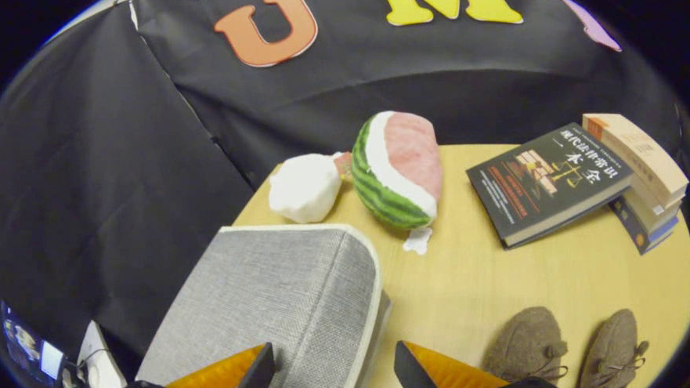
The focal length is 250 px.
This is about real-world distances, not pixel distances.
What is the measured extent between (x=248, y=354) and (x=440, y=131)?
27.14 inches

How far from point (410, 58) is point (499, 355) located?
681 millimetres

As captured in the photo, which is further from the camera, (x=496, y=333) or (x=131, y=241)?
(x=131, y=241)

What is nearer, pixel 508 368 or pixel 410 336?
pixel 508 368

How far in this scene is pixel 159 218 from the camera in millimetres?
753

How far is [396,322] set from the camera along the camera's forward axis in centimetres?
28.6

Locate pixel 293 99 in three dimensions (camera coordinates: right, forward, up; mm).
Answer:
(-153, 715, 336)

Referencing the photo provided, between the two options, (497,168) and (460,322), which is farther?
(497,168)

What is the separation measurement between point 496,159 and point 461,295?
27.7cm

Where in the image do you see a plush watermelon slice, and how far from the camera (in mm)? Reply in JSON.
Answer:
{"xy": [397, 170], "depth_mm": 363}

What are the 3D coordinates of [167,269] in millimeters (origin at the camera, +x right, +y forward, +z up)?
(-700, 765, -304)

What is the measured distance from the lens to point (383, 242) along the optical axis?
1.351 ft

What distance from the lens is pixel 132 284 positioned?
2.096 feet

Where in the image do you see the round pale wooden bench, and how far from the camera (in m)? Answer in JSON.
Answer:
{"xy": [457, 284], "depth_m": 0.302}

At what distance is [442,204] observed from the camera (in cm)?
43.2

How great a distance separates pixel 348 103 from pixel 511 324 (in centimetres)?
68.0

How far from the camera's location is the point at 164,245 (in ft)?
2.506

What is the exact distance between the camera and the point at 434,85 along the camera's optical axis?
55.5cm

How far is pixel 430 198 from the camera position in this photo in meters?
0.345
